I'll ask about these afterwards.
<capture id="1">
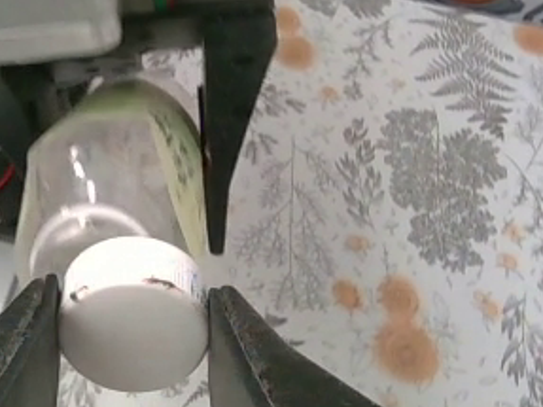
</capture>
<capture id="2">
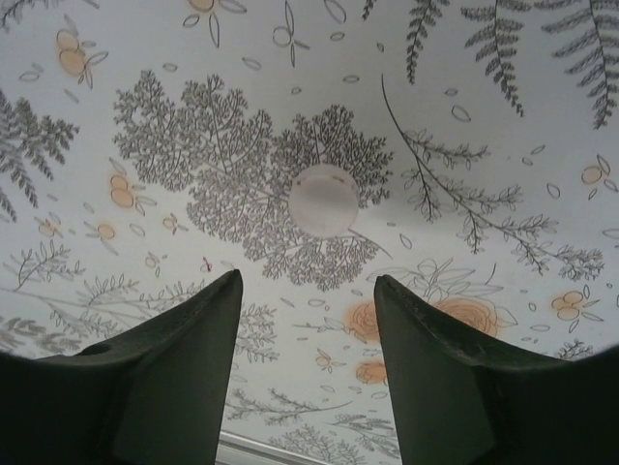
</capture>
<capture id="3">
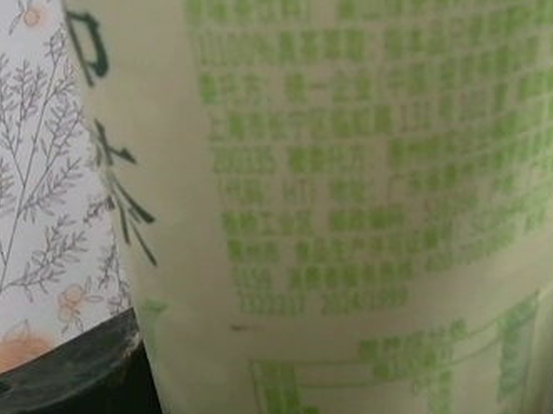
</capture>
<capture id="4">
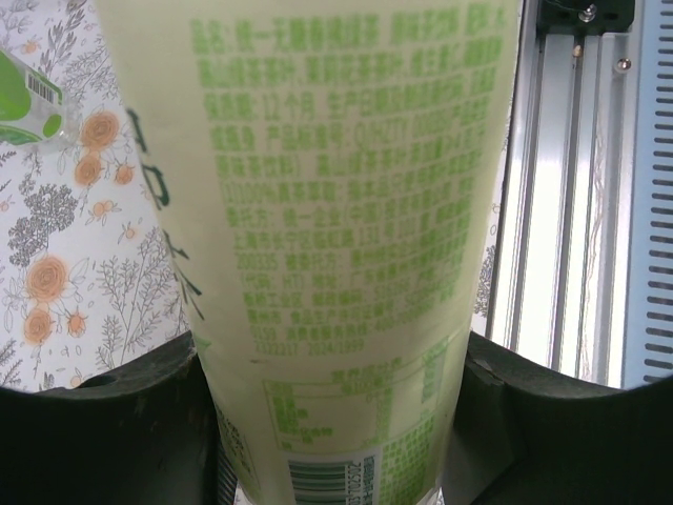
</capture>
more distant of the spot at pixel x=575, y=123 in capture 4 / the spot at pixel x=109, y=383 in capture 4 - The spot at pixel x=575, y=123 in capture 4.
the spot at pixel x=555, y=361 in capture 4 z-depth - 29.1 cm.
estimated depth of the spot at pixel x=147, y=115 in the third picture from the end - 15.9 cm.
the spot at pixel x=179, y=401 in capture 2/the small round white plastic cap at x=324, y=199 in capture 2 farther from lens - The small round white plastic cap at x=324, y=199 in capture 2.
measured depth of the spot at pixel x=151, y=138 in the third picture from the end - 16.4 cm.
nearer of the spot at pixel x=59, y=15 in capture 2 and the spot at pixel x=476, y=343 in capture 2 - The spot at pixel x=476, y=343 in capture 2.
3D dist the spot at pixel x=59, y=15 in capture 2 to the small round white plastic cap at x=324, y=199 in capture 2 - 12.5 cm.
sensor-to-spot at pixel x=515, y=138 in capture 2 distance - 14.6 cm.
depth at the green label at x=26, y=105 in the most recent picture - 33.9 cm.
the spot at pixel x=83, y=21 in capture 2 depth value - 14.4 cm.
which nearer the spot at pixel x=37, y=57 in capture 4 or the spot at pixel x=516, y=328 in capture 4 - The spot at pixel x=516, y=328 in capture 4.
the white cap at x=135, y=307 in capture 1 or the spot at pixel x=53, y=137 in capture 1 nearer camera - The white cap at x=135, y=307 in capture 1.
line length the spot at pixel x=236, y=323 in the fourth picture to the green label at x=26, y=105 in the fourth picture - 38.9 cm.
